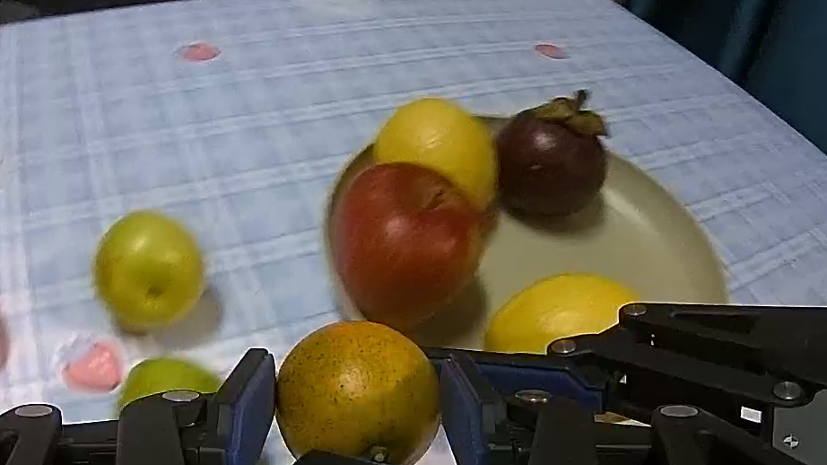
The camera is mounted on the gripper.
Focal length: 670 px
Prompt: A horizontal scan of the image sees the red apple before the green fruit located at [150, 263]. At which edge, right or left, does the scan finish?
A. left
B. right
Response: A

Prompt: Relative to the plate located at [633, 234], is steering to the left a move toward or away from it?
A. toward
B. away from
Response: B

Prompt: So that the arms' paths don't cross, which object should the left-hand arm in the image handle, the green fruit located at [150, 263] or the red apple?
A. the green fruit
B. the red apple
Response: A

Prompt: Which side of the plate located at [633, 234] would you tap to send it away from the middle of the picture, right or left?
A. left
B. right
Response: A

